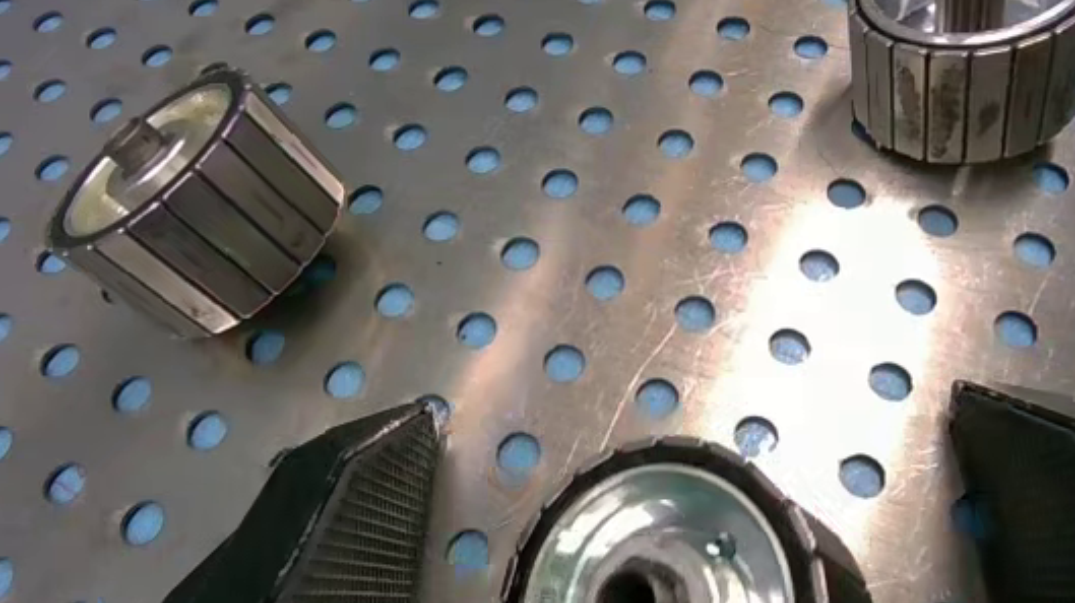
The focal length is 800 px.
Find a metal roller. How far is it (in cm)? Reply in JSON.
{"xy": [204, 204], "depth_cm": 11.4}
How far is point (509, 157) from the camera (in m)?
0.143
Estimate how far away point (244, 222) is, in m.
0.117
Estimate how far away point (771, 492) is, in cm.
8.8
